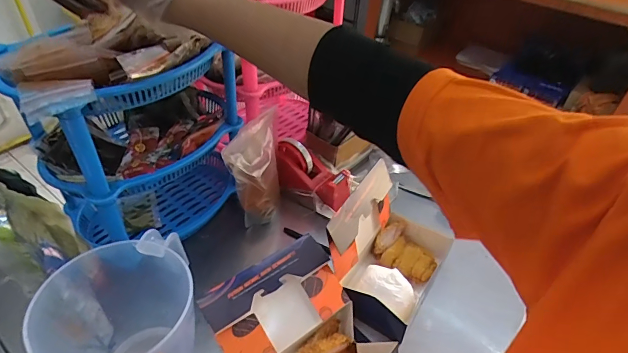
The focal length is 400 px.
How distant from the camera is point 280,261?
52.7 cm

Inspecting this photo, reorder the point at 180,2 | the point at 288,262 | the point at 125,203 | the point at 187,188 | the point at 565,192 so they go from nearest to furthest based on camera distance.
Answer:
the point at 565,192 < the point at 180,2 < the point at 288,262 < the point at 125,203 < the point at 187,188

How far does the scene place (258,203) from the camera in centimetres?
67.7

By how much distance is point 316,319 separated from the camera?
1.694ft

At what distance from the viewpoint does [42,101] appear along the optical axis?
1.302 feet

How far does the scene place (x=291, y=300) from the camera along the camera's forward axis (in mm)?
510

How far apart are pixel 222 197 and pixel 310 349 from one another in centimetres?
34.2

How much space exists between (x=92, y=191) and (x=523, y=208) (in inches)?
19.03

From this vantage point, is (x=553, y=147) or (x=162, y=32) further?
(x=162, y=32)

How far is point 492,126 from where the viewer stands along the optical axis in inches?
10.51

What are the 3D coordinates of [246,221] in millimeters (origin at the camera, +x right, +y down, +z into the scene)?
(-116, 77, 689)

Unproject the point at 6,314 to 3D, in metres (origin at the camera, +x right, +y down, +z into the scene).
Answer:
(-0.432, 0.195, 0.558)

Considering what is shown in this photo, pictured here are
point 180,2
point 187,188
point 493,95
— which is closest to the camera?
point 493,95

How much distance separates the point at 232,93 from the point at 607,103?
2327 millimetres

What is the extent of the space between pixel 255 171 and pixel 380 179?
0.193 metres

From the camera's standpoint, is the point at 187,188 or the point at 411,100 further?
the point at 187,188

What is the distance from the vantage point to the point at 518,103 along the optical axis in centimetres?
27.5

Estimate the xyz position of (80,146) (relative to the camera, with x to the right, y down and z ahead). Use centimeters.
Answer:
(-26.6, -3.4, 45.3)

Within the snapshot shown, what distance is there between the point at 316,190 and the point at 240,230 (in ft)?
0.527

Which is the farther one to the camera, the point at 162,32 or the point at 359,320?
the point at 359,320

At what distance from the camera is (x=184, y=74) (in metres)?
0.500

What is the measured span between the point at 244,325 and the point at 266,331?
0.027 metres

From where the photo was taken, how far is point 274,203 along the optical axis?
706mm
